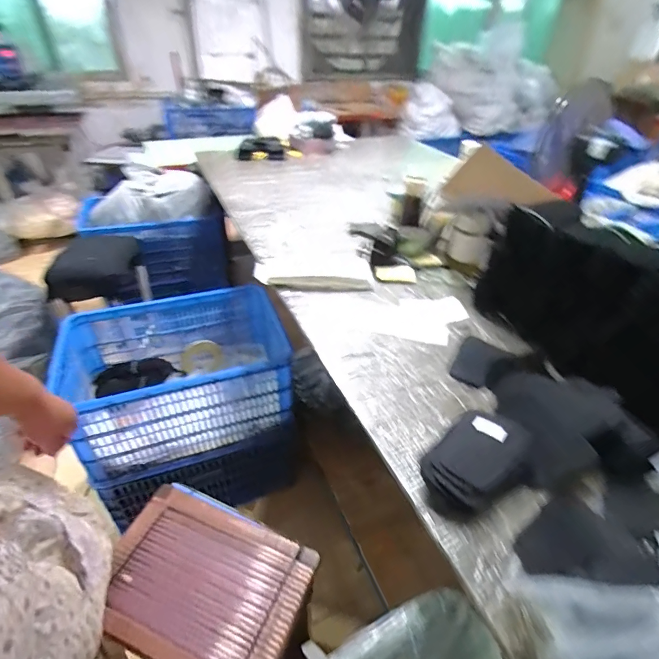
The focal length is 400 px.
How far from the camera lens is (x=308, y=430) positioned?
1.325 meters

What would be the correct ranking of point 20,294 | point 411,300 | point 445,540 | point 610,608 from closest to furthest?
point 610,608 → point 445,540 → point 411,300 → point 20,294

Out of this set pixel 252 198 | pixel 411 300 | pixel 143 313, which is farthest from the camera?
pixel 252 198

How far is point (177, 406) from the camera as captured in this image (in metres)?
1.026

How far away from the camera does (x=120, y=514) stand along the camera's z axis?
3.591 ft

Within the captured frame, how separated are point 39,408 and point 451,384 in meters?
0.639

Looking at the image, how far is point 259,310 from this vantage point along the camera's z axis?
55.37 inches

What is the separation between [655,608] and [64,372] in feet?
3.898

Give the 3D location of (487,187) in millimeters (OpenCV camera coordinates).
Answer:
(436, -391, 1105)

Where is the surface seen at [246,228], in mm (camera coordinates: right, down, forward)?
(-265, -321, 1275)

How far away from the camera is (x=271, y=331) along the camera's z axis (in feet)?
4.769

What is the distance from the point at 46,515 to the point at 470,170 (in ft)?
3.726

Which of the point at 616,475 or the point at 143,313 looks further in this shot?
the point at 143,313

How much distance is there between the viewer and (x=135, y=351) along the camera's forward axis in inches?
51.06

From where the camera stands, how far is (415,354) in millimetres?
817

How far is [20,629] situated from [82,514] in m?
0.435

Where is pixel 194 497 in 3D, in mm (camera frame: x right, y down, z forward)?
(-260, 324, 773)

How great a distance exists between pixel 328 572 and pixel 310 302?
0.835 m

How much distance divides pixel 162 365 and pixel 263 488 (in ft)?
1.729

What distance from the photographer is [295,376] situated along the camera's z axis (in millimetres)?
1387

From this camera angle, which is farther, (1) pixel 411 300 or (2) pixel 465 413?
(1) pixel 411 300

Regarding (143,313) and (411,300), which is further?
(143,313)

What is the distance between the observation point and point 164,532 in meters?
0.696
